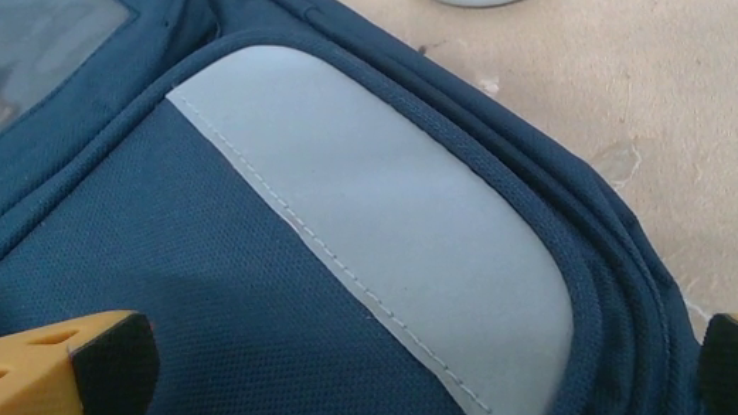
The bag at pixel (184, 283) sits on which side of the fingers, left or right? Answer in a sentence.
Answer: To grasp the bag at pixel (184, 283), the jaws have to slide left.
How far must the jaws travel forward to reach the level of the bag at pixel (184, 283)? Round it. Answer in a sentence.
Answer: Along the gripper's pointing direction, the bag at pixel (184, 283) lies ahead of the fingertips by 2 centimetres.
